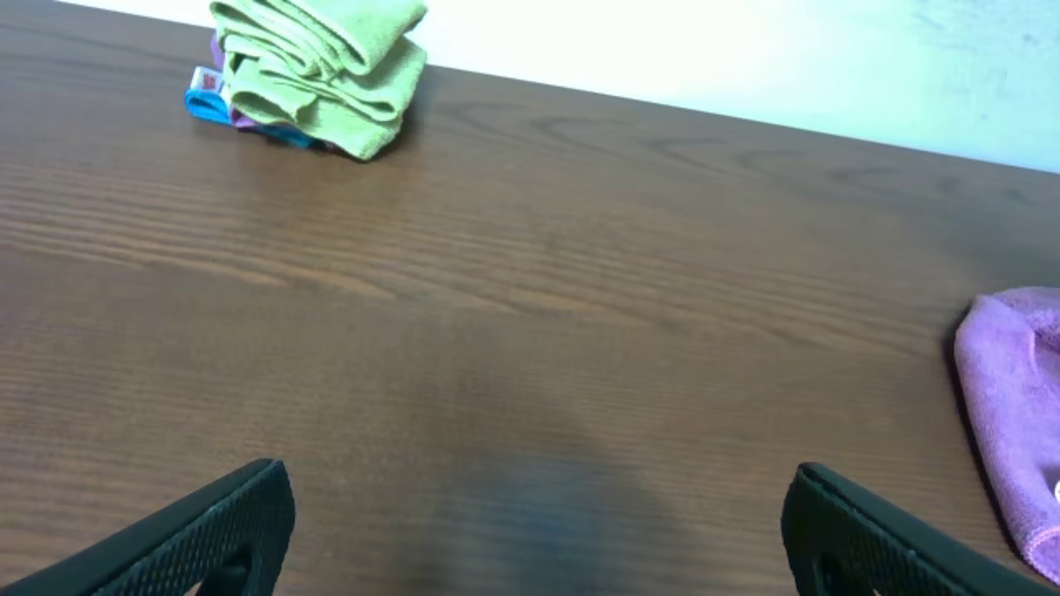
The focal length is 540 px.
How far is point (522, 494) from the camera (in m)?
0.243
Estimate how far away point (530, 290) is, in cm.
34.2
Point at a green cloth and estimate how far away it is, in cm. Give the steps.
Position in the image: (325, 63)
Opposite edges: (226, 79), (418, 79)
Size in the image = 418 - 226 = 192 px
True size: about 13.9 cm
Depth = focal length * true size / size in the image = 540 * 13.9 / 192 = 39.1 cm
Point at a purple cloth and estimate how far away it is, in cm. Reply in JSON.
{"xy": [1006, 348], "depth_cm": 36.3}
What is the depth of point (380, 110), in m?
0.399
